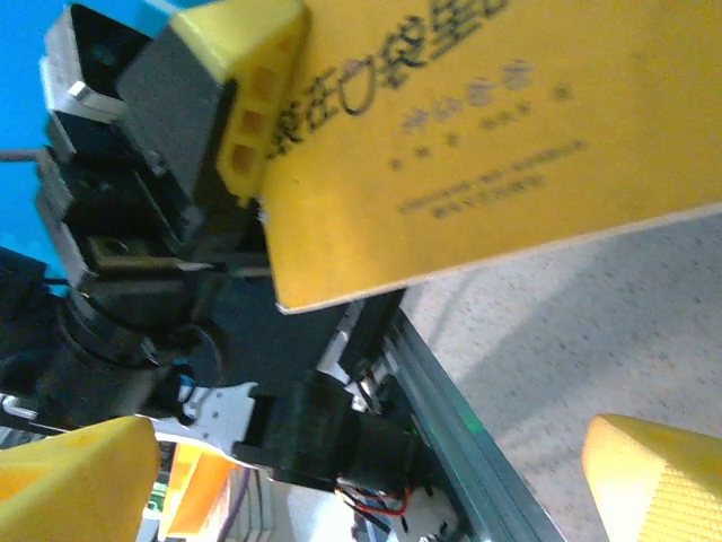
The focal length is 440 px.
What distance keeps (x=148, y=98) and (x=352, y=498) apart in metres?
0.349

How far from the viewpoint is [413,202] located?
115 mm

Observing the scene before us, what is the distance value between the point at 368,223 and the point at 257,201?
4.8 cm

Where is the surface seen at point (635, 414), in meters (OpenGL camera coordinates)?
(0.151, -0.077, -0.242)

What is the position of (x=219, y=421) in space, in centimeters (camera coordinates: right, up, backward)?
(-11.8, -12.0, -36.1)

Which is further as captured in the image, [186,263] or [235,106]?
[186,263]

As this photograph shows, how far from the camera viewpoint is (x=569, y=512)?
0.255m

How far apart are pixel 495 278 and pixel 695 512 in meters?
0.345

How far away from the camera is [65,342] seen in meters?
0.183

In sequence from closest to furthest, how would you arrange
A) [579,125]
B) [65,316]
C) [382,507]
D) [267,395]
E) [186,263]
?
1. [579,125]
2. [186,263]
3. [65,316]
4. [267,395]
5. [382,507]

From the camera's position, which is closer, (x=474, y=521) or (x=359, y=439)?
(x=474, y=521)

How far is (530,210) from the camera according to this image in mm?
98

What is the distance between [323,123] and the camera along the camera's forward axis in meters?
0.133

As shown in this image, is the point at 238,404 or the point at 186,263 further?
the point at 238,404

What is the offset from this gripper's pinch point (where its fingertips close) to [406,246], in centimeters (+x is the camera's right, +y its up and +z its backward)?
(1.0, 4.2, -2.3)

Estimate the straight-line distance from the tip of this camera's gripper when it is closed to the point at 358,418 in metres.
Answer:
0.295

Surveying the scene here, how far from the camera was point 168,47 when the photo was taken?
133mm

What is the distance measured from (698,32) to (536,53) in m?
0.028

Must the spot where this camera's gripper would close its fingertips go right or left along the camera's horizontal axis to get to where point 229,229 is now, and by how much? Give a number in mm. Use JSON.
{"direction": "left", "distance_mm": 45}

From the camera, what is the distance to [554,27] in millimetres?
93

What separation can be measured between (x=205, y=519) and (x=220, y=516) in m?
0.115

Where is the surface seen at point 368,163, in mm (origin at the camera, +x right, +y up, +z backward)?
(2, 31, -123)

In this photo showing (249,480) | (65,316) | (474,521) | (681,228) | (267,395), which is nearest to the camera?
(65,316)

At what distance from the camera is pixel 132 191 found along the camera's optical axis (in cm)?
14.8

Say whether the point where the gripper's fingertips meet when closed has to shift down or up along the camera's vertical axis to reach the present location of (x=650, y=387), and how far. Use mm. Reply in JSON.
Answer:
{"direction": "down", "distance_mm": 27}

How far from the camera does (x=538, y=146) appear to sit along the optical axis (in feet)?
0.316

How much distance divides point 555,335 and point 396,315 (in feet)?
0.818
